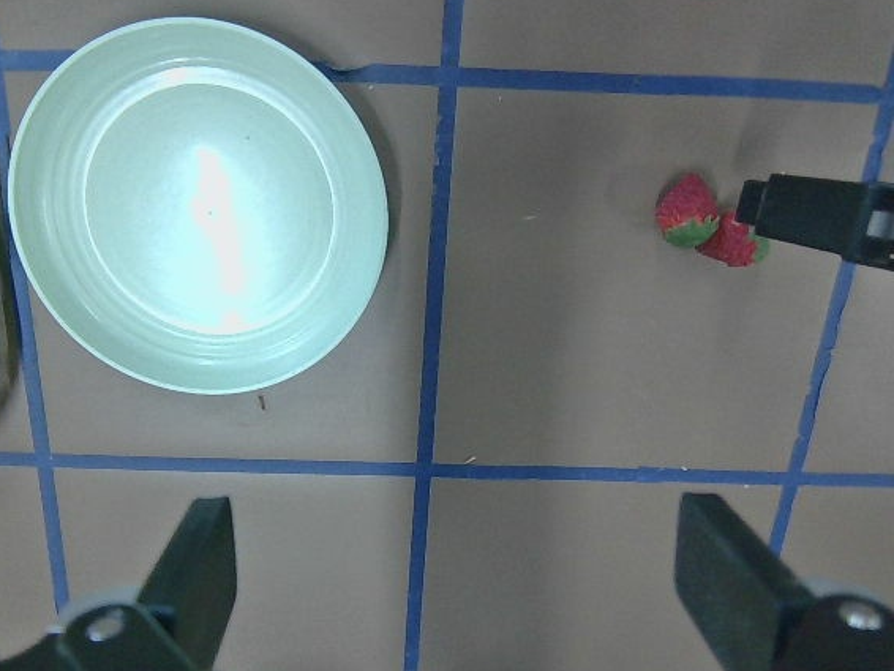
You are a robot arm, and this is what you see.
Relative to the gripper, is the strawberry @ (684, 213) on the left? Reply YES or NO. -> NO
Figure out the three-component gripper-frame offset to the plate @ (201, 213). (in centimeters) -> 12.6 cm to the left / 5.0 cm up / 25.7 cm forward
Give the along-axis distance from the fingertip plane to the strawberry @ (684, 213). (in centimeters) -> 24.8 cm
